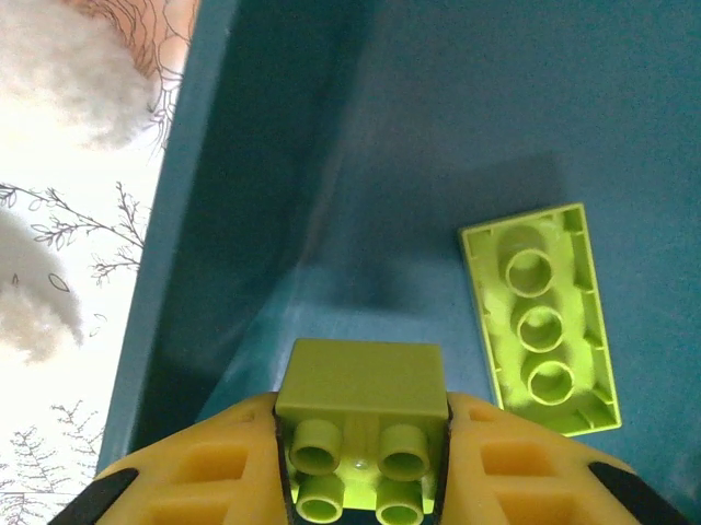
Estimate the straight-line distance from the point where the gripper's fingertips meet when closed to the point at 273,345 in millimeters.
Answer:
47

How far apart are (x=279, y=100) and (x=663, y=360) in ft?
0.426

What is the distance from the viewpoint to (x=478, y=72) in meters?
0.118

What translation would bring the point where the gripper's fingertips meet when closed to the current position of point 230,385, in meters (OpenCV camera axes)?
(-0.035, -0.001, 0.022)

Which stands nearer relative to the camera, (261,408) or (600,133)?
(261,408)

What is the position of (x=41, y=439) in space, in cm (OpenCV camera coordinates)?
(-11.2, 6.3, 15.1)

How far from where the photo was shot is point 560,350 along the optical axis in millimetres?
122

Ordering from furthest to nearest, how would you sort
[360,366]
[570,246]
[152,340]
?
[570,246], [360,366], [152,340]

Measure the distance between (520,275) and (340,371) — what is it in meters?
0.060

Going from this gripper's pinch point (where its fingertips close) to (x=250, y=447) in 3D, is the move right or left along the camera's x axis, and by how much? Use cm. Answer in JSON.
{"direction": "left", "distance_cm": 1.9}

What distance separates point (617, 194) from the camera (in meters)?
0.120

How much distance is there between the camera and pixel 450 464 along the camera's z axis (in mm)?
64

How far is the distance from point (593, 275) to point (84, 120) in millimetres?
142

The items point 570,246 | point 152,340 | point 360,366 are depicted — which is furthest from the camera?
point 570,246

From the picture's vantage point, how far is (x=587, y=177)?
0.120 m

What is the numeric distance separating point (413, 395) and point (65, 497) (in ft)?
0.485

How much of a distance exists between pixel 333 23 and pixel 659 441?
5.96 inches

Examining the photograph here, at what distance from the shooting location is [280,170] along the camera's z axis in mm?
100

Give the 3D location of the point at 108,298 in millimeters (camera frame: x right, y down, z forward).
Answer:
(-81, 12, 140)

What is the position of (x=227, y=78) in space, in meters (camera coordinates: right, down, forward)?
(-0.020, -0.029, 0.066)

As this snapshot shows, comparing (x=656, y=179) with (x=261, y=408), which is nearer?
(x=261, y=408)

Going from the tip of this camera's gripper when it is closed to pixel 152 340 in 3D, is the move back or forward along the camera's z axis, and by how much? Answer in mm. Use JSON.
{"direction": "back", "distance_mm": 23}

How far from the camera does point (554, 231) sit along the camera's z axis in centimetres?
11.7

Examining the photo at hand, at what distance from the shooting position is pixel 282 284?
0.410ft

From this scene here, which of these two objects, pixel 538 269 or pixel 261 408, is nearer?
pixel 261 408

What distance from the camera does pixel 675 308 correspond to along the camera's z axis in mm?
123

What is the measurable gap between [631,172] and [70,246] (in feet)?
0.567
